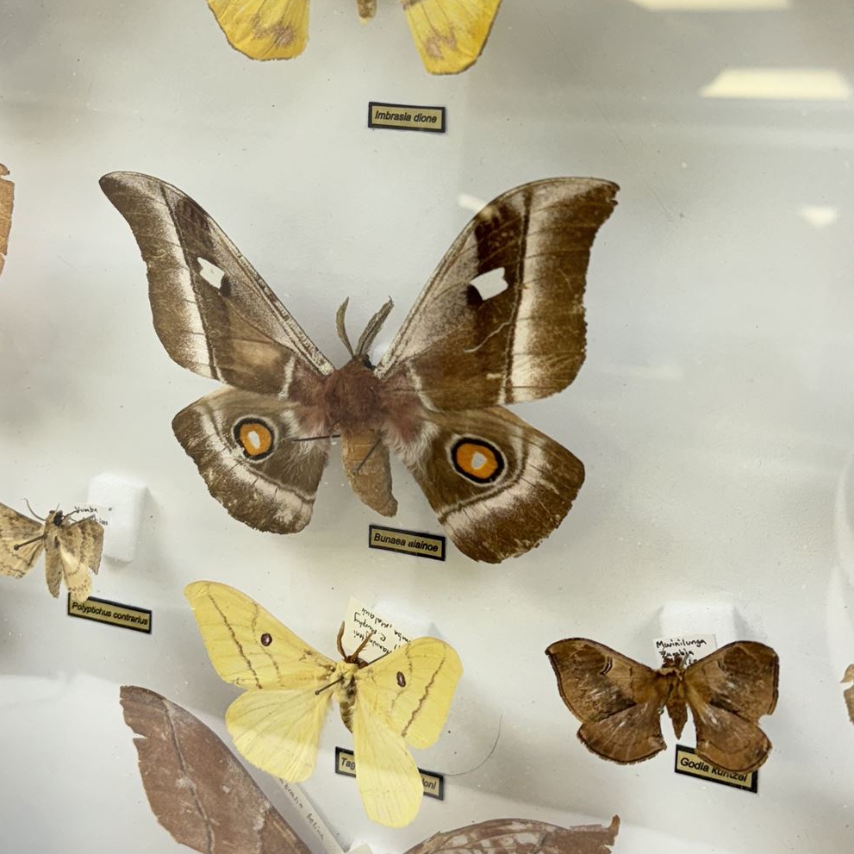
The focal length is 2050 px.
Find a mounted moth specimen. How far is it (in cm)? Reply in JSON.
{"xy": [397, 395], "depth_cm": 47.5}
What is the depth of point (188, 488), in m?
0.512
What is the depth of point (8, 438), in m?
0.536
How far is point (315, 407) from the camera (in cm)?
48.5
